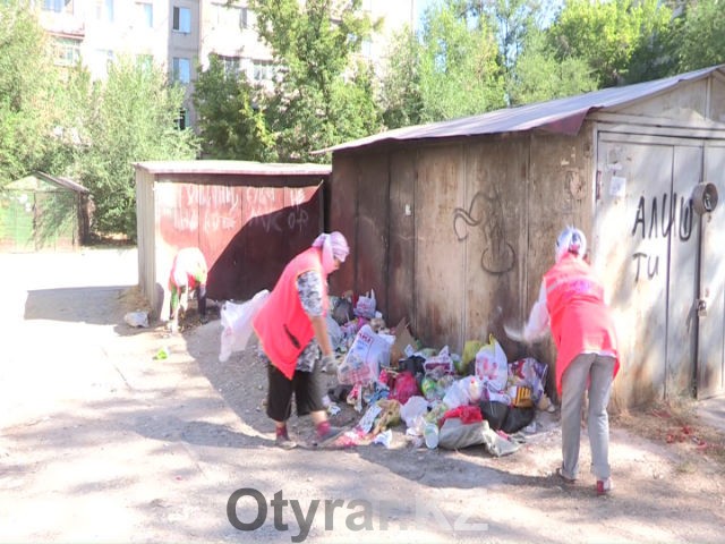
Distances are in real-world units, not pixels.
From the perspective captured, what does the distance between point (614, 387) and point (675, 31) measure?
31.9 m

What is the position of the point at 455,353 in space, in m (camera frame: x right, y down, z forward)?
(0.95, 0.82, 6.61)

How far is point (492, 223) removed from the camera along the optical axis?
20.0ft

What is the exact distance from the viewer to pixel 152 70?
26.6 m

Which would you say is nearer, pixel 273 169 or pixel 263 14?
pixel 273 169

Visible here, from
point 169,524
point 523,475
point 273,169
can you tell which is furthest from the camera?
point 273,169

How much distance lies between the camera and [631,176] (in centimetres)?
539

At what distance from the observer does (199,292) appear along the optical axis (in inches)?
371

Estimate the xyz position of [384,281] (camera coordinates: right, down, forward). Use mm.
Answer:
(270, 118, 7961)

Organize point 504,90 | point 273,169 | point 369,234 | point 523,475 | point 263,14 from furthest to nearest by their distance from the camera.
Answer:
point 504,90 > point 263,14 > point 273,169 > point 369,234 > point 523,475

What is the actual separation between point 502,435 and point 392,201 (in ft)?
11.6

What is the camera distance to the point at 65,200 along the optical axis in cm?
2197

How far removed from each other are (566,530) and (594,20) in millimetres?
36623

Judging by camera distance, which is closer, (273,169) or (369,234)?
(369,234)

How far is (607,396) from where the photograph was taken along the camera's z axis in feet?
13.7

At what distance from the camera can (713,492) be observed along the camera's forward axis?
4324 mm

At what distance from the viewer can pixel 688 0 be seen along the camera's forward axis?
3272 centimetres

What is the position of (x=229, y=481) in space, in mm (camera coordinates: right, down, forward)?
(-907, 1424, 4430)

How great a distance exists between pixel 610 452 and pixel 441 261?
8.72 ft

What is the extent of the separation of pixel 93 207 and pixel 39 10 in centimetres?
811

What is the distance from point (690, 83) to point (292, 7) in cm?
1996

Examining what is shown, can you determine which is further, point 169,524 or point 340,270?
point 340,270

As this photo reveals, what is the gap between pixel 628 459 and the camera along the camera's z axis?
477 centimetres
